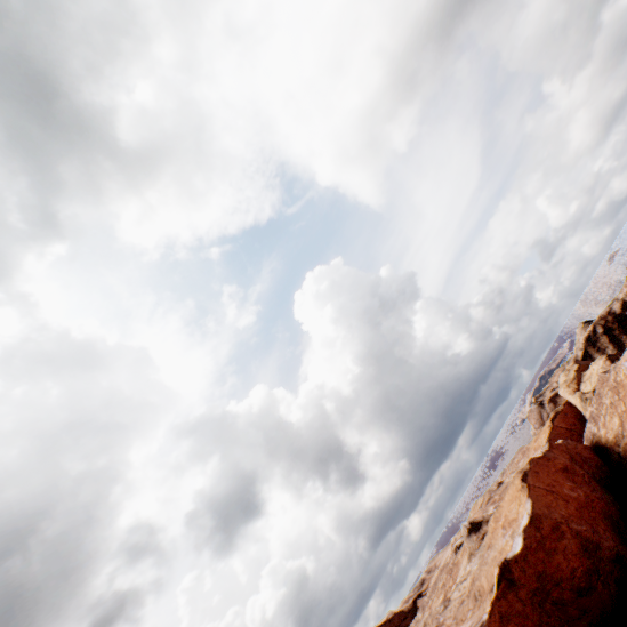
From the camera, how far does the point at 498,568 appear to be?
2548cm

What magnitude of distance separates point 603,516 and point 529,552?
10411 millimetres

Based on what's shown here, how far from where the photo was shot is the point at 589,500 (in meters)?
32.0

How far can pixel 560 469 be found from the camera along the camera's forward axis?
115 ft

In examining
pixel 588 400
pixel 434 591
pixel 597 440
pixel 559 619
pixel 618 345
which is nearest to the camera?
pixel 559 619

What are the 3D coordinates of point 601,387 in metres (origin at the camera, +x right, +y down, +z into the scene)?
(33.65, 8.92, 44.74)

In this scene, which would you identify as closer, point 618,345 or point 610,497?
point 610,497

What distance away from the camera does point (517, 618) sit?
934 inches

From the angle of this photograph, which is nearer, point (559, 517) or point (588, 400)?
point (559, 517)

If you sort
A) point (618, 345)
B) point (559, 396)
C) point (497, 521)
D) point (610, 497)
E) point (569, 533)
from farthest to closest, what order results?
point (559, 396) > point (618, 345) > point (610, 497) > point (497, 521) > point (569, 533)

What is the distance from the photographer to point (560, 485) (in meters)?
32.0

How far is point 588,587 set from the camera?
84.9 ft

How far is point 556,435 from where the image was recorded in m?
55.4

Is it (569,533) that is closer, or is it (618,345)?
(569,533)

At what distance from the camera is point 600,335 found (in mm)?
66130

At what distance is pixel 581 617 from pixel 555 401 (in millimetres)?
54475

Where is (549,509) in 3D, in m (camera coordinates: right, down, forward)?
(18.08, 15.22, 28.60)

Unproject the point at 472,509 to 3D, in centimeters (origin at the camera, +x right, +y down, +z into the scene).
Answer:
(2934, 3683, 6837)

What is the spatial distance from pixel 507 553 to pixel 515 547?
27.8 inches

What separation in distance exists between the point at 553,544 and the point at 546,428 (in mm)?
36717

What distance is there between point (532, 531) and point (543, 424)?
56672 mm

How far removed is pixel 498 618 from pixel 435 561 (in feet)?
212

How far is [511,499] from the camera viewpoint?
108 feet
